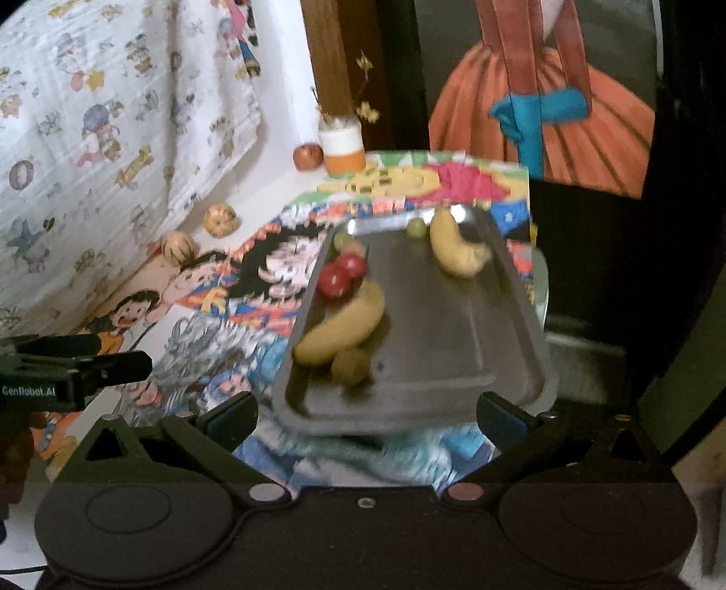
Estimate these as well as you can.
**Is the kiwi seen at (x=350, y=365) less than 5in away from where the picture was taken? Reply YES or NO.**
NO

**Depth to the point at (x=259, y=217), please. (Unit: inches) Just the number.**
20.4

**How far is the tray seen at (x=453, y=363) from me, looking through this camera (inches)? Just the number.**
9.8

**I'd like the distance from the camera to the point at (x=466, y=257). (Unit: inches) Just the number.**
11.4

**Which sits further from the lens, the point at (x=584, y=491) or the point at (x=585, y=200)?**
point at (x=585, y=200)

**Pick the farther one: the point at (x=596, y=337) or the point at (x=601, y=151).**
point at (x=596, y=337)

**Checking: how far is the point at (x=444, y=308) from my camera right now (inches)? Just the number.**
11.6

